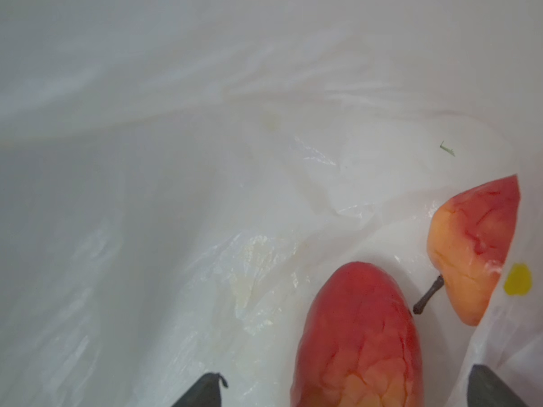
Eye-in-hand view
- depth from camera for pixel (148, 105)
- 0.24 m
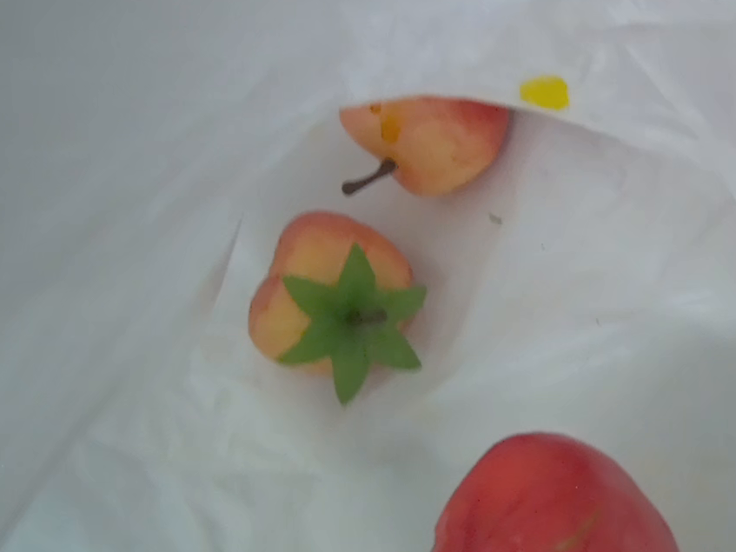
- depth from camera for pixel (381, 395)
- 0.21 m
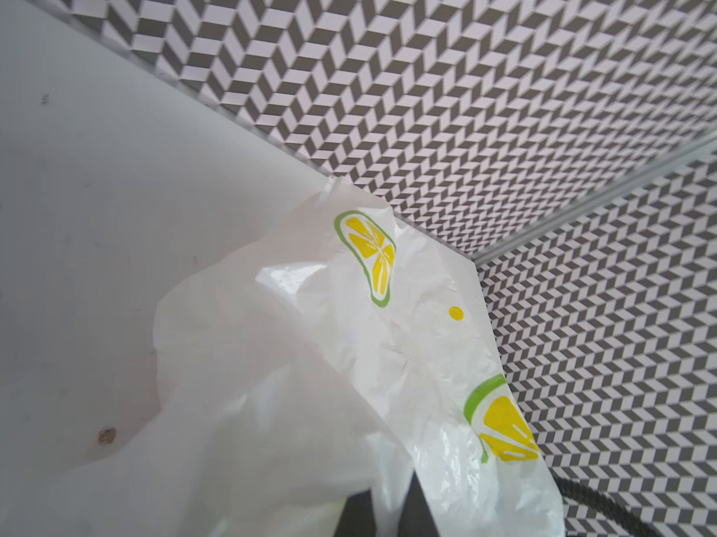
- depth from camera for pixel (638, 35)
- 0.44 m
